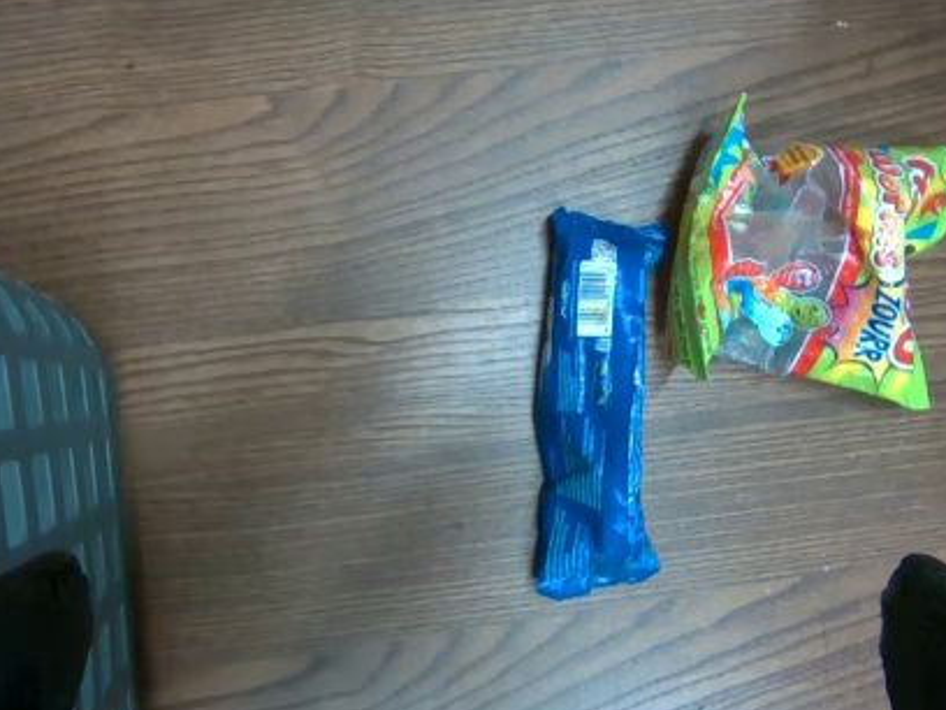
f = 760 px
- Work out how far the blue bar wrapper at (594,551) is from the camera's viewpoint. Give it in millimeters. Number only.
= 354
- How much approach distance remains between the fingertips and the white barcode label? Give it in millimeters. Number only.
= 267
- Sideways, where's the blue bar wrapper compared to the fingertips? Give it in millimeters.
= right 56
